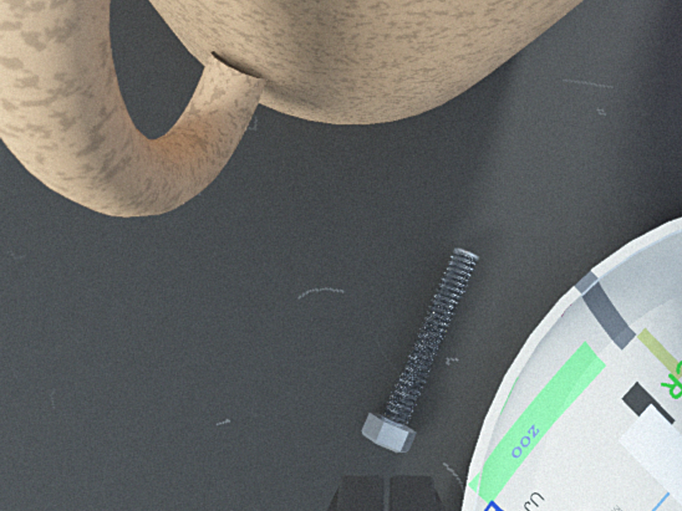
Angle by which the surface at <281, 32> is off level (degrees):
88°
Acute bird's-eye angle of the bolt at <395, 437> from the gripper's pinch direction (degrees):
66°
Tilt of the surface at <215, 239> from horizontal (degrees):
0°
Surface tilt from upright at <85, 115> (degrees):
10°
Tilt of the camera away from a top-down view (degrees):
4°
